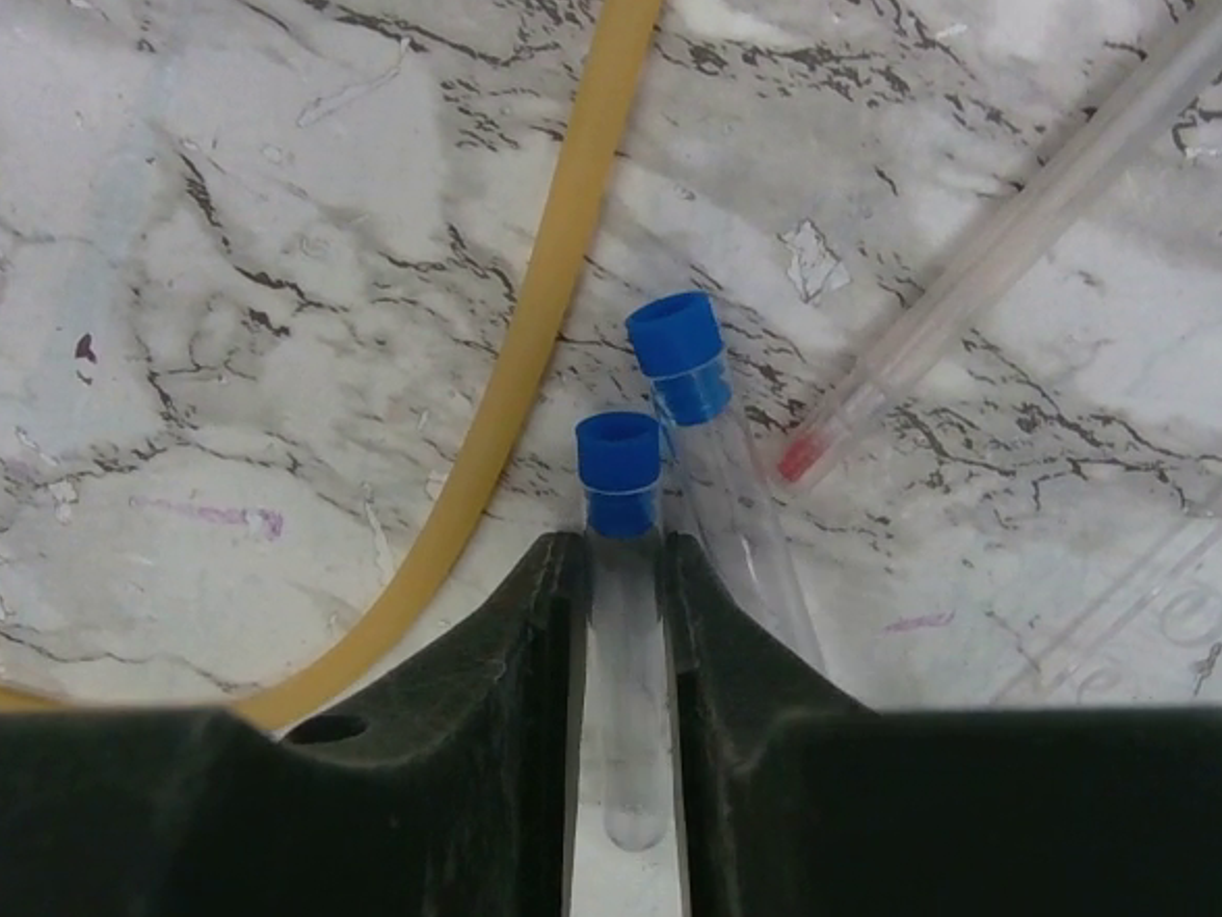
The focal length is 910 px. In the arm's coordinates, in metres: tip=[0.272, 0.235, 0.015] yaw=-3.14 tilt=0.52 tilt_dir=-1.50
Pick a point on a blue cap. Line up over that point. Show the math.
Blue cap: at (618, 452)
Where the gripper would land: (624, 550)
Error right in the image ≈ 0.000 m
Error up in the image ≈ 0.020 m
Image right, in the arm's axes = (cos(yaw), sin(yaw)) = (cos(-3.14), sin(-3.14)) = (-1.000, -0.002)
Image up, in the arm's axes = (-sin(yaw), cos(yaw)) = (0.002, -1.000)
Move = error right * image right + error up * image up = 0.000 * (-1.000, -0.002) + 0.020 * (0.002, -1.000) = (0.000, -0.020) m
New position = tip + move = (0.272, 0.235) + (0.000, -0.020) = (0.272, 0.215) m
Length of the move = sqrt(0.000^2 + (-0.020)^2) = 0.02000 m
Already lined up (within 0.02 m)? 0.02000 >= 0.02, so no
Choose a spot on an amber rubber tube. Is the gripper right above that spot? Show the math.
Amber rubber tube: at (570, 285)
Where the gripper would land: (624, 550)
Error right in the image ≈ -0.006 m
Error up in the image ≈ 0.045 m
Image right, in the arm's axes = (cos(yaw), sin(yaw)) = (cos(-3.14), sin(-3.14)) = (-1.000, -0.002)
Image up, in the arm's axes = (-sin(yaw), cos(yaw)) = (0.002, -1.000)
Move = error right * image right + error up * image up = -0.006 * (-1.000, -0.002) + 0.045 * (0.002, -1.000) = (0.006, -0.045) m
New position = tip + move = (0.272, 0.235) + (0.006, -0.045) = (0.278, 0.190) m
Length of the move = sqrt(0.006^2 + (-0.045)^2) = 0.045 m
Lined up (within 0.02 m)? 0.045 >= 0.02, so no
